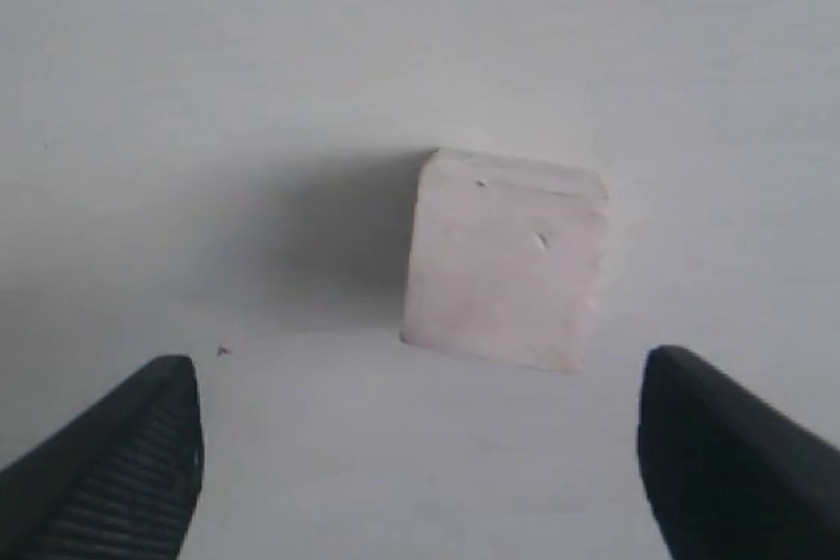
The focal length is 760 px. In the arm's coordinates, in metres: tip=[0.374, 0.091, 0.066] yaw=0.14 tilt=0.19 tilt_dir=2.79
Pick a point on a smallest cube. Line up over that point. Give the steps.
Smallest cube: at (508, 230)
Spot straight below the gripper: (450, 299)
Error right in the image ≈ 0.011 m
Error up in the image ≈ 0.017 m
Image right, in the arm's axes = (cos(yaw), sin(yaw)) = (cos(0.14), sin(0.14)) = (0.990, 0.140)
Image up, in the arm's axes = (-sin(yaw), cos(yaw)) = (-0.140, 0.990)
Move = error right × image right + error up × image up = 0.011 × (0.990, 0.140) + 0.017 × (-0.140, 0.990) = (0.009, 0.018) m
New position = tip + move = (0.374, 0.091) + (0.009, 0.018) = (0.383, 0.109) m
Distance to move = √(0.009² + 0.018²) = 0.02012 m
Lined up before the move (within 0.02 m)? 0.02012 ≥ 0.02, so no
